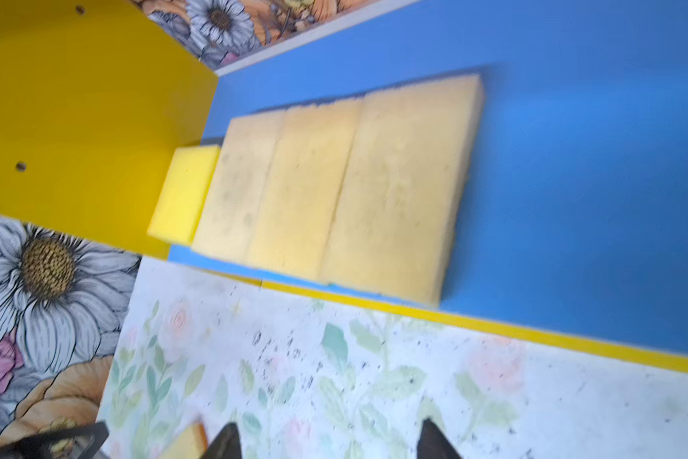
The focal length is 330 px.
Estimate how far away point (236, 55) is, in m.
0.689
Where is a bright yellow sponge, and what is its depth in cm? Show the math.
Pixel: (180, 205)
Opposite edges: (168, 241), (199, 146)
Apparent size = sqrt((199 - 168)^2 + (241 - 146)^2) = 100 px
Physical size ≈ 8.6 cm
Depth = focal length * physical size / apparent size = 330 * 8.6 / 100 = 28.4 cm
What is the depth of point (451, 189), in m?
0.166
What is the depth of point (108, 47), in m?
0.285
